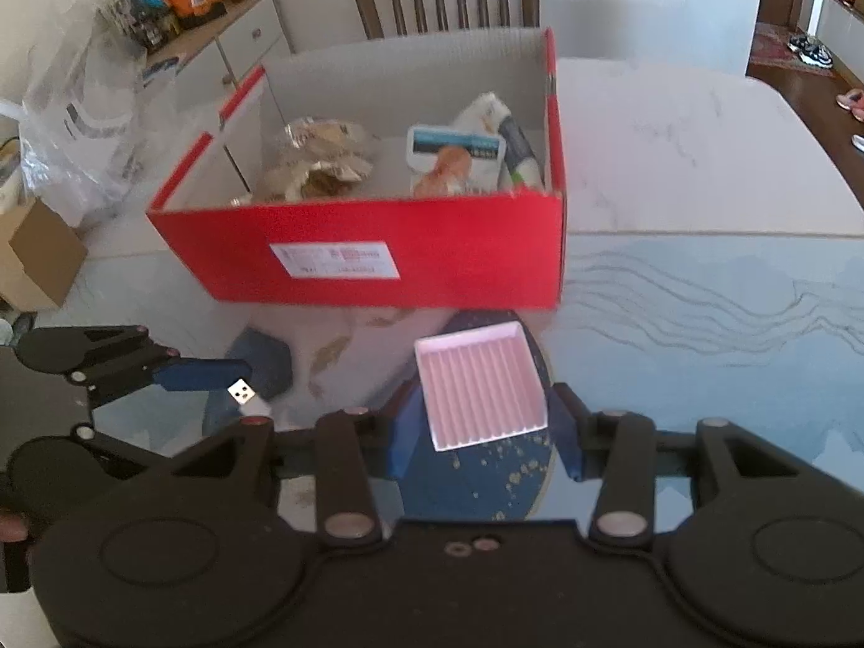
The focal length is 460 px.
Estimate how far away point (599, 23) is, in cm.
104.0
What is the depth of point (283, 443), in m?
0.086
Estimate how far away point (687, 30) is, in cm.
101.6
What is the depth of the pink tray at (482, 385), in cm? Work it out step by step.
True size ≈ 3.9 cm
Opposite edges: (471, 329), (493, 440)
Size in pixels = √((493 − 471)² + (440 − 329)²) = 113 px
Depth = focal length × true size / size in pixels = 460 × 3.9 / 113 = 15.9 cm
